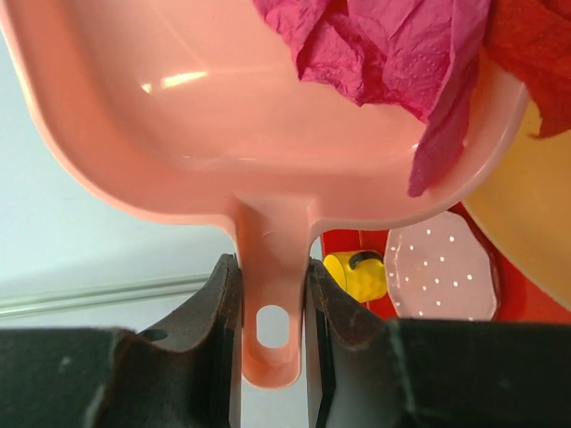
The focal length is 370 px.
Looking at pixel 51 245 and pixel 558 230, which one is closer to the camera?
pixel 558 230

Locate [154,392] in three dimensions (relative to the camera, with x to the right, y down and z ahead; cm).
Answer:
(-1.6, 2.2, 4.4)

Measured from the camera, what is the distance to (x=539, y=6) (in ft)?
0.271

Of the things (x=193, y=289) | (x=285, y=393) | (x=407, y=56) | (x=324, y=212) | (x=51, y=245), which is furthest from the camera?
(x=193, y=289)

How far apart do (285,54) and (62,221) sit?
59.9 cm

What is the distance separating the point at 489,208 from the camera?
0.143 meters

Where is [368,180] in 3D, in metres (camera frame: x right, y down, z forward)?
(0.029, -0.012, 0.130)

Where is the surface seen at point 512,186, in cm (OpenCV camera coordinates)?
(9.4, -1.2, 15.0)

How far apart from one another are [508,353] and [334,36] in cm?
9.5

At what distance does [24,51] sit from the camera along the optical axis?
9.6cm

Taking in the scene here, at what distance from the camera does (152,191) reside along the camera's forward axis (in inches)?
4.89

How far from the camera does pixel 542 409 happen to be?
1.17 inches

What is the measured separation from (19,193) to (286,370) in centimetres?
59.2

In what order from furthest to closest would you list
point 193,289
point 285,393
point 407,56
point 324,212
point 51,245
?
point 193,289 → point 285,393 → point 51,245 → point 324,212 → point 407,56

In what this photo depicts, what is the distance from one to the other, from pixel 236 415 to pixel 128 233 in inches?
22.73

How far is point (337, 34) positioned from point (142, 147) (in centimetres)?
7.6

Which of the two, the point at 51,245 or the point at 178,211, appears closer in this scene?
the point at 178,211

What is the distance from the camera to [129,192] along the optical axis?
120 mm

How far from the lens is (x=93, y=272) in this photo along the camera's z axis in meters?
0.671

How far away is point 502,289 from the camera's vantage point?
0.401 meters

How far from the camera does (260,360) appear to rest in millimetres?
145
